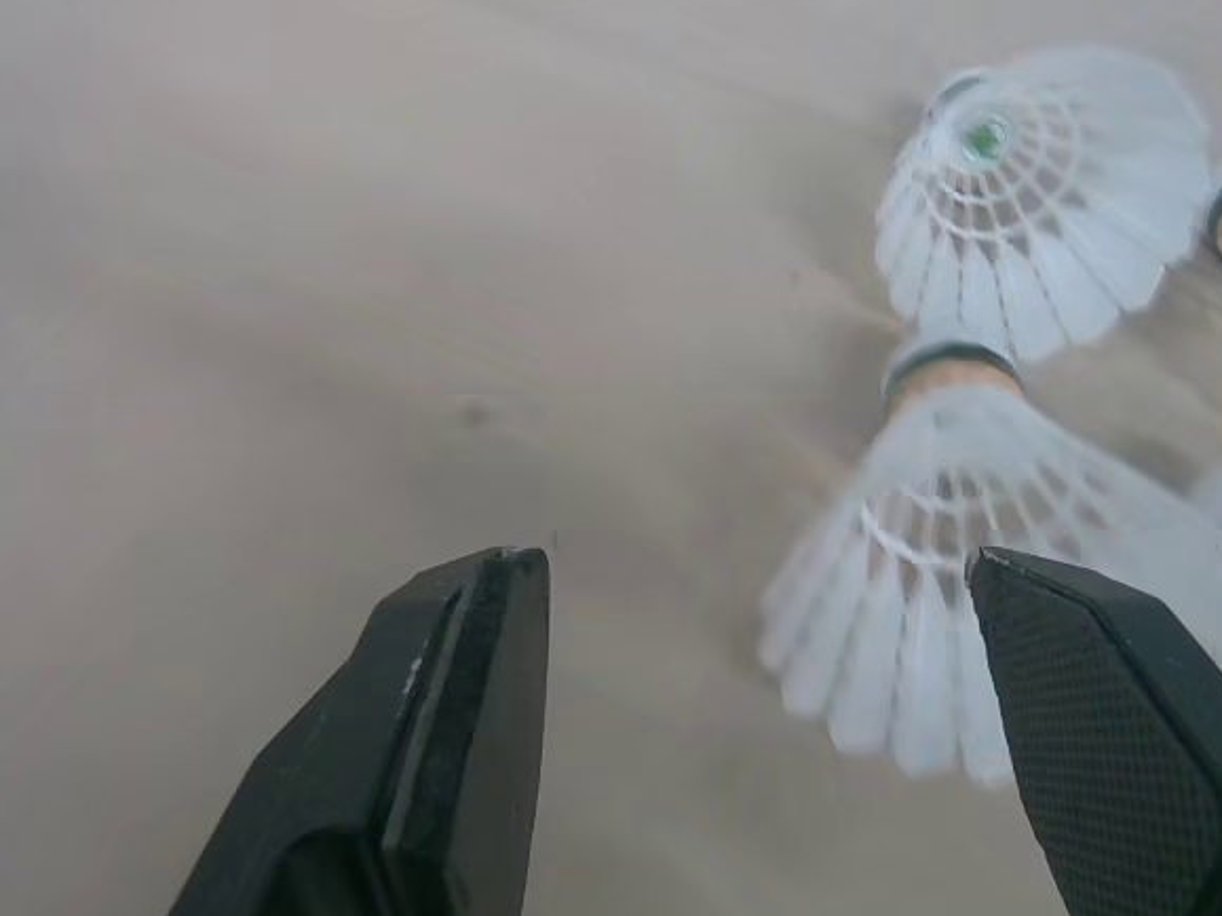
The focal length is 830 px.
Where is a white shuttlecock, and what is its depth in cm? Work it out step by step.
Position in the image: (1047, 188)
Opposite edges: (903, 153), (1193, 244)
Size in the image = sqrt((1193 - 903)^2 + (244 - 153)^2) = 304 px
Actual size ≈ 6.4 cm
Depth = focal length * actual size / size in the image = 830 * 6.4 / 304 = 17.5 cm
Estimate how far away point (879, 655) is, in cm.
12.4
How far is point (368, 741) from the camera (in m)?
0.061
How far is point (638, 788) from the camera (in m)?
0.099
